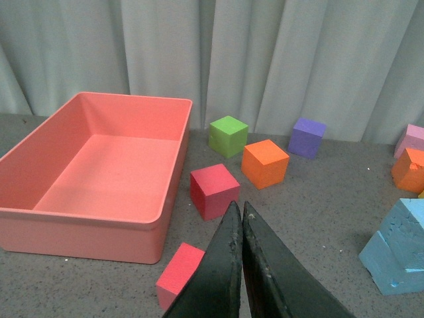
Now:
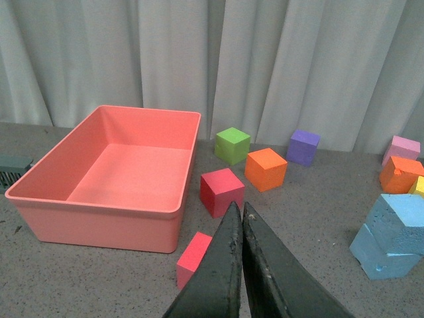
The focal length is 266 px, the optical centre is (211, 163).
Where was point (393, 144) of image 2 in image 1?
[408, 134]
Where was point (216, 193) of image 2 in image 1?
[207, 194]
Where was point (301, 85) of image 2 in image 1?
[305, 67]
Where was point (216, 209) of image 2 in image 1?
[207, 211]
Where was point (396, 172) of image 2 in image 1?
[412, 167]
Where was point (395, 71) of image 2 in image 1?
[414, 51]
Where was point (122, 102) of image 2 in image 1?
[106, 88]
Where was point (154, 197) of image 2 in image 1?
[139, 197]
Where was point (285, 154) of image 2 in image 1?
[287, 145]
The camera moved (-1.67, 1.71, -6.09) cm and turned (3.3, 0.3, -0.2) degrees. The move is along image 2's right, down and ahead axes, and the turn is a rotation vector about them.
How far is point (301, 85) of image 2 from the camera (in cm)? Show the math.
Same point in image 1: (305, 67)
Lens distortion: small
With the camera's turn undone = (305, 67) rotated by (-3.3, -0.3, 0.2) degrees = (302, 84)
Parallax in x = 302 - 301 = 1 px, too small to triangulate
Estimated depth ~ 62.3 cm
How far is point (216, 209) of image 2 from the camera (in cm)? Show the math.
Same point in image 1: (207, 211)
Lens distortion: small
With the camera's turn undone = (207, 211) rotated by (-3.3, -0.3, 0.2) degrees = (205, 227)
Parallax in y = 227 - 209 = 18 px
Pixels from centre = 227 - 163 = 64 px
Depth = (focal length * move down - pixels from centre * move ahead) / parallax = (266 * 1.71 - 64 * (-6.09)) / 18 = (454.86 - (-389.76)) / 18 = 844.62 / 18 = 46.9 cm
